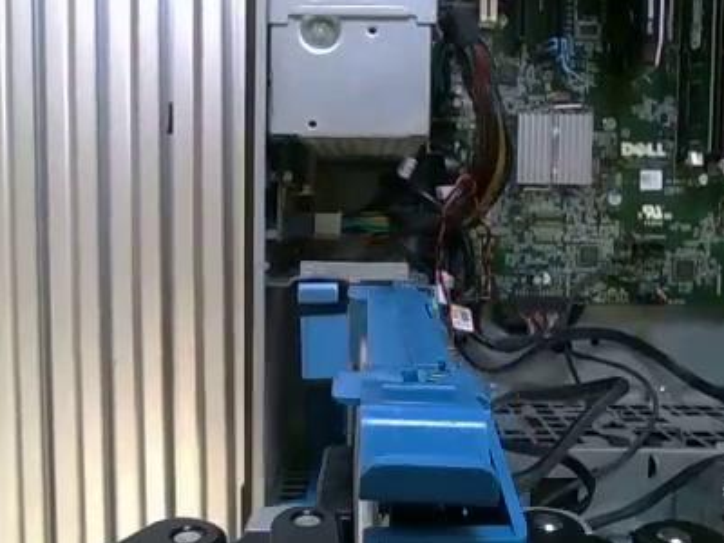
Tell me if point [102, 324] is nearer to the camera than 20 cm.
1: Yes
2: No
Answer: 2
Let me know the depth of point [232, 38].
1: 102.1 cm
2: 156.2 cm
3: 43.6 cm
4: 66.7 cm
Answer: 3
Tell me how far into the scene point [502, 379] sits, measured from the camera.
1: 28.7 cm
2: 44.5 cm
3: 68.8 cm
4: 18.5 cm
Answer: 2
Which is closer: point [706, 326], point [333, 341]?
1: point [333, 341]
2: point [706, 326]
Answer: 1
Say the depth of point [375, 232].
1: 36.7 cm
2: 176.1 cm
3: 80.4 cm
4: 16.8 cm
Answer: 1
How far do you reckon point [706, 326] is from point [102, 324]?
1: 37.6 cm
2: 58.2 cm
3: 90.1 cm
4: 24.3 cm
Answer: 1
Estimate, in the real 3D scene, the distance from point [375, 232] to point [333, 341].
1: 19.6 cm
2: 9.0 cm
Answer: 2
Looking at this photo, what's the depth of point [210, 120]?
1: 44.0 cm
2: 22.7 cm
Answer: 1
